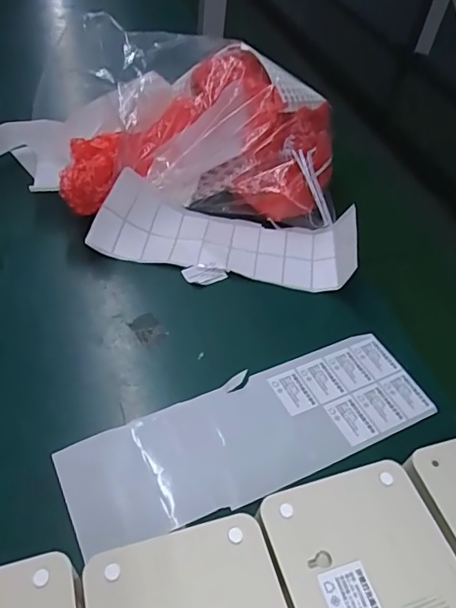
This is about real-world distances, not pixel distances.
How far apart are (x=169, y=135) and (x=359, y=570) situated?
0.43m

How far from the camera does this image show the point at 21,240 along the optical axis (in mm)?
495

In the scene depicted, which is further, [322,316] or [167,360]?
[322,316]

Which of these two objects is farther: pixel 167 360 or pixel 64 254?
pixel 64 254

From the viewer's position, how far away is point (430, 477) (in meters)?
0.33

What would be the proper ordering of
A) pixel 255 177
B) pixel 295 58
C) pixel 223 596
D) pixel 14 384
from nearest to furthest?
pixel 223 596 < pixel 14 384 < pixel 255 177 < pixel 295 58

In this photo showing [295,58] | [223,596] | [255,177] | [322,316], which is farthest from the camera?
[295,58]

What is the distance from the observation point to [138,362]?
0.43 meters

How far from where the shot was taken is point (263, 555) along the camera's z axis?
28.6 cm

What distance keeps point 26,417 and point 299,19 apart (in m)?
0.92

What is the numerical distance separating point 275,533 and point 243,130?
407mm

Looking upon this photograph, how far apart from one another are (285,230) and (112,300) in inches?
8.33

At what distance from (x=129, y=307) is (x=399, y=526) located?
28.7 cm

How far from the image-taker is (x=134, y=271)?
1.651 ft

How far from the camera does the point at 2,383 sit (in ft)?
1.32

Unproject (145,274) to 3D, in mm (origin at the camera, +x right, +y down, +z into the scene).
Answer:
(-84, -30, 500)

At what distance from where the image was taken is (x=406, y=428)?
1.346 ft

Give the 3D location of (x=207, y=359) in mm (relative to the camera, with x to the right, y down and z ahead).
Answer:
(-18, 49, 435)

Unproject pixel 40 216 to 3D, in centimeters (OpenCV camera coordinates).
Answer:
(-19.7, -9.2, 51.6)

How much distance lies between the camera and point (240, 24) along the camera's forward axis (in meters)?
0.91

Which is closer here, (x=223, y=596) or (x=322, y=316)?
(x=223, y=596)

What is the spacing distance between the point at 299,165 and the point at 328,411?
0.28 metres

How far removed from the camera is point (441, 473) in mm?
331
